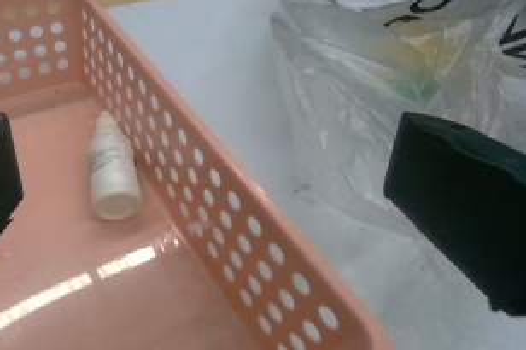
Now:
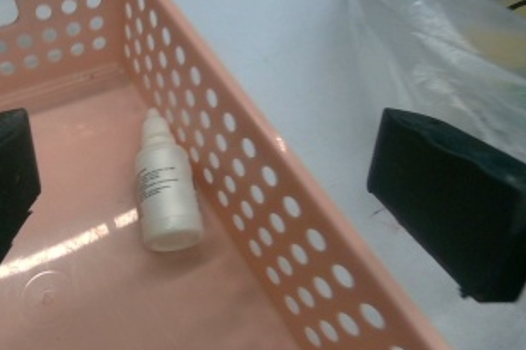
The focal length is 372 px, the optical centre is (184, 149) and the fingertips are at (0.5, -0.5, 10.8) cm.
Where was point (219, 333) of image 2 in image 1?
[155, 283]
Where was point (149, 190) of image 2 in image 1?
[96, 166]
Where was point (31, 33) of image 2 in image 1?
[5, 52]
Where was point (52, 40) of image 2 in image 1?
[22, 59]
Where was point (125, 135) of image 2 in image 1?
[83, 135]
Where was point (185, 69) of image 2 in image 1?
[135, 83]
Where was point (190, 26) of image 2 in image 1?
[136, 48]
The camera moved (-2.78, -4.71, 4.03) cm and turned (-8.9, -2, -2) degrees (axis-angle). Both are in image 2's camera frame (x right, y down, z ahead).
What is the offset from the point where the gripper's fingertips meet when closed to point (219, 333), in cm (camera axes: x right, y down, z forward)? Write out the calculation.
Same point in image 1: (155, 283)
Lens distortion: small
Without the rotation = (155, 283) rotated by (8.9, 2, 2) degrees = (166, 220)
Disparity in y = 220 - 333 = -113 px
Pixels from centre = 220 - 149 = 71 px
Depth = (focal length × move down - pixels from centre × move ahead) / disparity = (372 × (-4.71) - 71 × 4.03) / (-113) = (-1752.12 - 286.13) / (-113) = -2038.25 / (-113) = 18.0 cm
Right of the camera = (x - centre x) × depth / focal length = (219 - 184) × 18.0 / 372 = 1.7 cm
Down from the camera = (y - centre y) × depth / focal length = (333 - 149) × 18.0 / 372 = 8.9 cm
Offset = (right, down, depth) - fingertips = (1.7, 8.9, 18.0) - (0.5, -0.5, 10.8) = (1.2, 9.4, 7.2) cm
If I closed now, would that point be between the fingertips? no
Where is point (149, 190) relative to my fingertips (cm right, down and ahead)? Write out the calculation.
Same point in image 1: (96, 166)
Lens distortion: small
Without the rotation = (96, 166) rotated by (8.9, 2, 2) degrees = (110, 105)
Disparity in y = 105 - 190 = -85 px
Pixels from centre = 105 - 149 = -44 px
Depth = (focal length × move down - pixels from centre × move ahead) / disparity = (372 × (-4.71) - (-44) × 4.03) / (-85) = (-1752.12 - (-177.32)) / (-85) = -1574.8 / (-85) = 18.5 cm
Right of the camera = (x - centre x) × depth / focal length = (149 - 184) × 18.5 / 372 = -1.7 cm
Down from the camera = (y - centre y) × depth / focal length = (190 - 149) × 18.5 / 372 = 2.0 cm
Offset = (right, down, depth) - fingertips = (-1.7, 2.0, 18.5) - (0.5, -0.5, 10.8) = (-2.2, 2.5, 7.7) cm
If I closed now, would that point be between the fingertips? no
